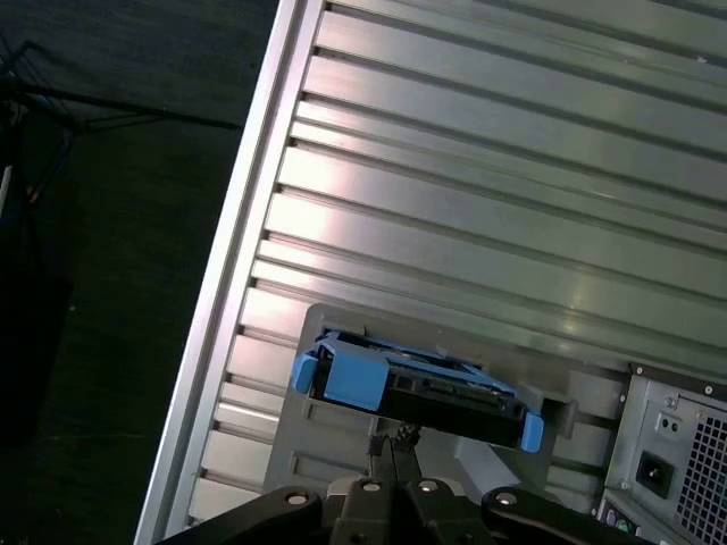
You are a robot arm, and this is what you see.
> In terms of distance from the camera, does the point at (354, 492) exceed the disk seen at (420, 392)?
Nope
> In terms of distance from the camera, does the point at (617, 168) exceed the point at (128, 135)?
Nope
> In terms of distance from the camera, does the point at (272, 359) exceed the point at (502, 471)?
Yep
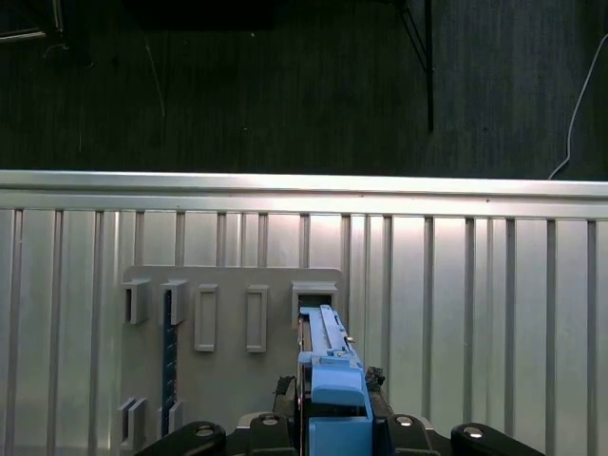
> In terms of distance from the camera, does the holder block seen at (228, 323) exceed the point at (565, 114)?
Nope
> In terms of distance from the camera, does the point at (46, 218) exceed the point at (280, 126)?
Nope
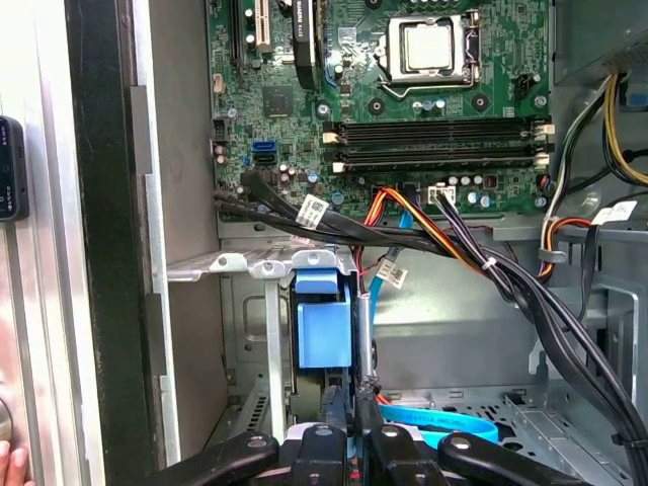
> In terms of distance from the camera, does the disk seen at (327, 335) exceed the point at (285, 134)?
Nope
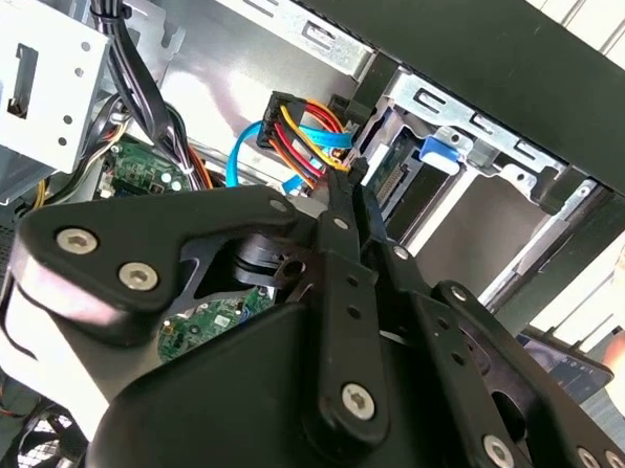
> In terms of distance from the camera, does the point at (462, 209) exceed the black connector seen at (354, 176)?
Yep
